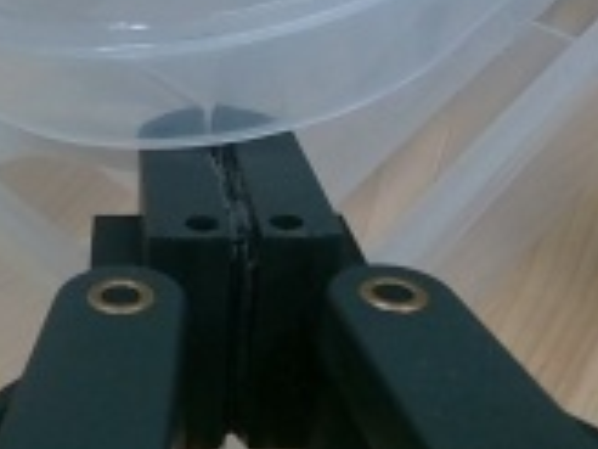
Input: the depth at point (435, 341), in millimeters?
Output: Approximately 74 mm
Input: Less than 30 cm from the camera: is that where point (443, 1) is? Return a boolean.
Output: True
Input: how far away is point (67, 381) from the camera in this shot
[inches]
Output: Approximately 2.5 in
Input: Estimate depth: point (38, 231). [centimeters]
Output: Approximately 12.2 cm
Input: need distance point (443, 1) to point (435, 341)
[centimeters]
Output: Approximately 6.4 cm
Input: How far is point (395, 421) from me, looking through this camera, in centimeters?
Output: Approximately 6.6 cm
